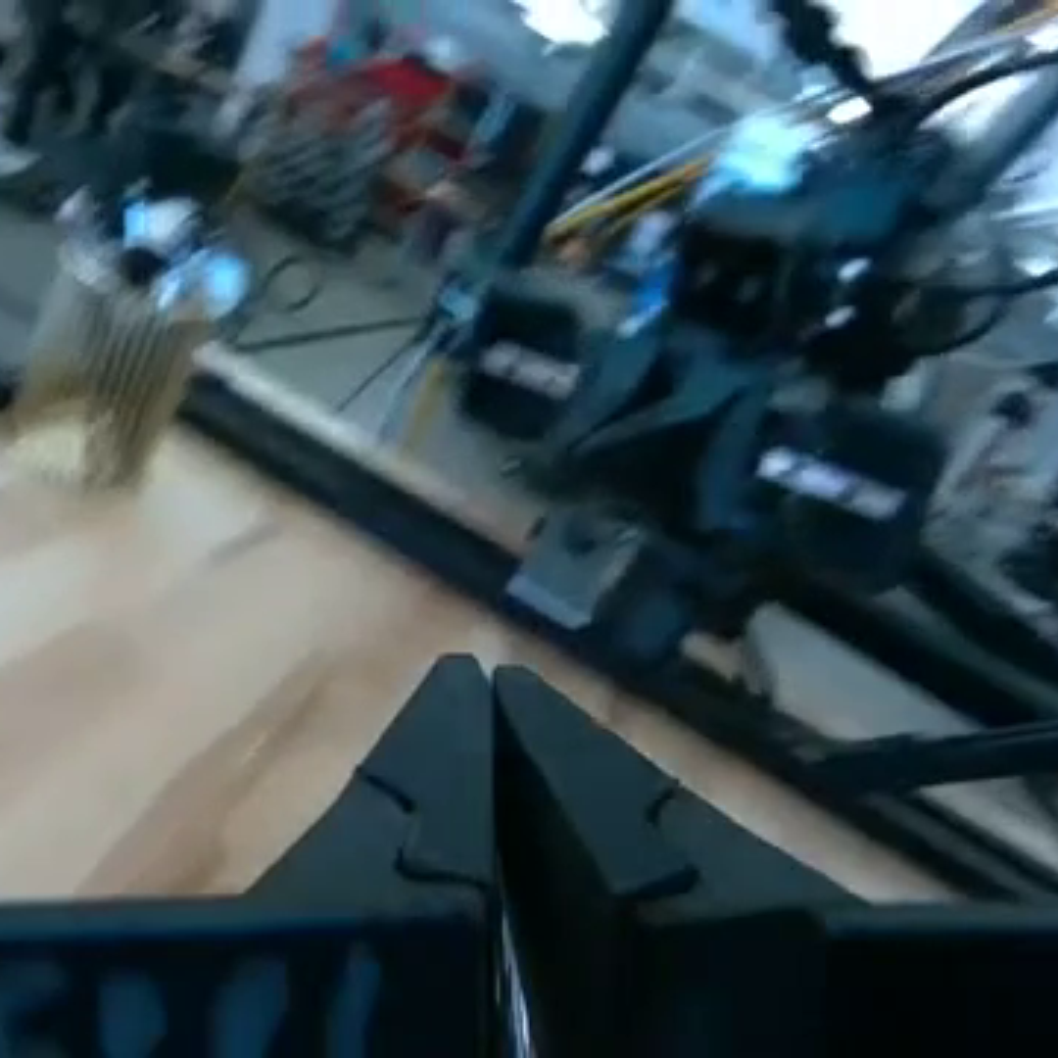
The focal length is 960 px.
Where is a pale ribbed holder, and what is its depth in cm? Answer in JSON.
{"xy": [119, 339], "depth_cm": 45.9}
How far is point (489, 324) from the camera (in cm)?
40.1
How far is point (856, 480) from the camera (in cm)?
33.4
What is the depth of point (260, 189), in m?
4.334
